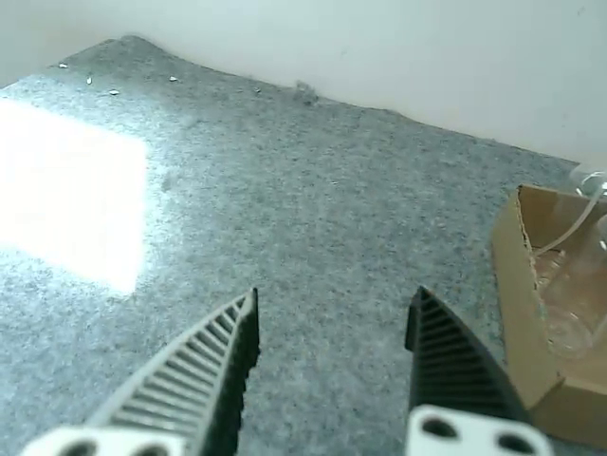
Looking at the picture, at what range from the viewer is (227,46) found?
0.43 meters

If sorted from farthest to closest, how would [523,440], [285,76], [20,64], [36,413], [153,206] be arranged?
[20,64] > [285,76] > [153,206] > [36,413] > [523,440]

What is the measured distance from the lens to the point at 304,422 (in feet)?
0.69

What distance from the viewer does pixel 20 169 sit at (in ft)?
1.04

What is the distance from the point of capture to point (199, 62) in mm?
452

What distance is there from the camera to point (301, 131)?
1.217ft

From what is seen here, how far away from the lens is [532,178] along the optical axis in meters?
0.35

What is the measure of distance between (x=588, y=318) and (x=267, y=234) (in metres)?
0.20

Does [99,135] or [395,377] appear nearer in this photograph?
[395,377]

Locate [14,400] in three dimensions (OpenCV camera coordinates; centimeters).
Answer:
(-14.1, 8.2, 20.8)

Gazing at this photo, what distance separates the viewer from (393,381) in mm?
227

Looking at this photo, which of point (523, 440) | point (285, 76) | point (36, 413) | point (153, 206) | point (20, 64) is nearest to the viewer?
point (523, 440)

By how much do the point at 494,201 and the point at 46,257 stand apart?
310mm

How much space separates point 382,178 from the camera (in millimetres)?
335

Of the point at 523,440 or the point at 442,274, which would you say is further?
the point at 442,274

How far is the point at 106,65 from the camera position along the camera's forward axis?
0.43 m

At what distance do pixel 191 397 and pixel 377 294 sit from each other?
0.19 metres

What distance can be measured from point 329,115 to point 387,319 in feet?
0.70

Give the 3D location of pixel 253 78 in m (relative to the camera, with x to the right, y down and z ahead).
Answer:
(-0.050, -0.154, 0.433)

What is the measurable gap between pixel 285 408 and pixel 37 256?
0.18 metres

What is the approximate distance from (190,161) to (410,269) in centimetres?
18.5

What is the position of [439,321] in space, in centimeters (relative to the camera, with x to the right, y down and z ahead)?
(3.5, 2.3, 11.1)

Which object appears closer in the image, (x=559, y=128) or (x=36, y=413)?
(x=36, y=413)
